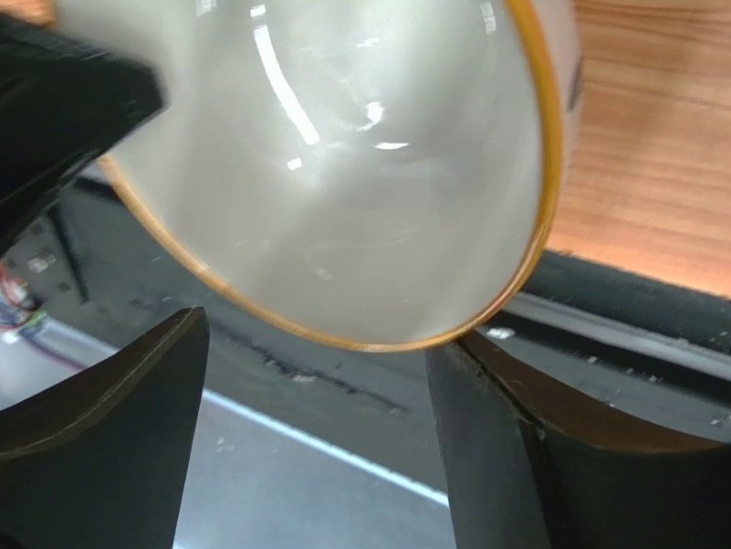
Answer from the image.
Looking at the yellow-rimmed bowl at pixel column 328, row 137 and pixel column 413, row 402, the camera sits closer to the yellow-rimmed bowl at pixel column 328, row 137.
